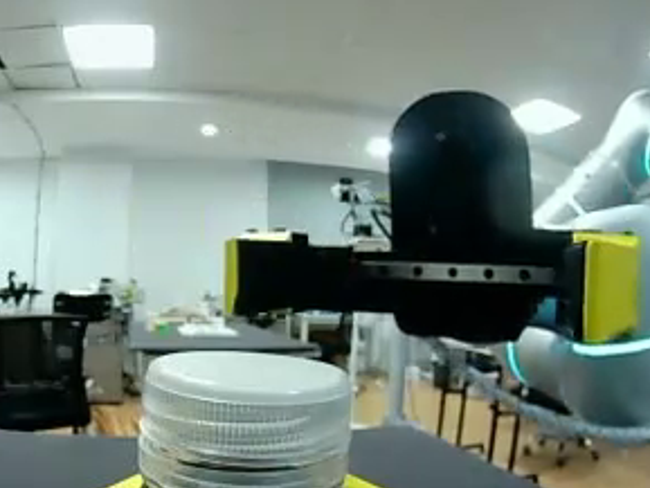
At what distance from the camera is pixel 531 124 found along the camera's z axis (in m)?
3.710

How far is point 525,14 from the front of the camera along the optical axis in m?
2.236

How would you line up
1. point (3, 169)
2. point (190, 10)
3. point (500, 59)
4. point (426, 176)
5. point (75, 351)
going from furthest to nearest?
point (3, 169)
point (500, 59)
point (190, 10)
point (75, 351)
point (426, 176)

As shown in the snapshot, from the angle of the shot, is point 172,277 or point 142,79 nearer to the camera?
point 142,79

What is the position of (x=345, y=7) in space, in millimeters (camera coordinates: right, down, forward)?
(154, -1225, 2276)

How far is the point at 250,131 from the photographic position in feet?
12.403

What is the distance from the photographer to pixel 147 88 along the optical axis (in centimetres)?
301.5

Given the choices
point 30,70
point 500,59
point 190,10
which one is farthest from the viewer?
point 500,59

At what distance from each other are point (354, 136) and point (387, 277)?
3872 millimetres

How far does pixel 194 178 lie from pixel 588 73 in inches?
132.57

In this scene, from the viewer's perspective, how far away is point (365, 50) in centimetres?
274.9

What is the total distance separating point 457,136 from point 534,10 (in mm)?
2557

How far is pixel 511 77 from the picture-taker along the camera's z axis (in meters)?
3.046

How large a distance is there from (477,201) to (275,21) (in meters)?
2.481

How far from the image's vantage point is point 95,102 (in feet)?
9.468

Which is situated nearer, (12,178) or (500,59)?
(500,59)

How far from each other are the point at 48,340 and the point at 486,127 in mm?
1871

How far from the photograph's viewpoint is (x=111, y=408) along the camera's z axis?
303.3cm

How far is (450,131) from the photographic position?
0.702 feet

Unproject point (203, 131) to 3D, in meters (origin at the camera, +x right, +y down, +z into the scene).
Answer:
(-0.951, -0.924, 3.703)

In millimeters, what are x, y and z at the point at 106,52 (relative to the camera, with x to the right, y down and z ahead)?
(-1205, -1151, 2413)

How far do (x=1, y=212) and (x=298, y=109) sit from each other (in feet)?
9.066

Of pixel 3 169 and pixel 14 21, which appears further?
pixel 3 169
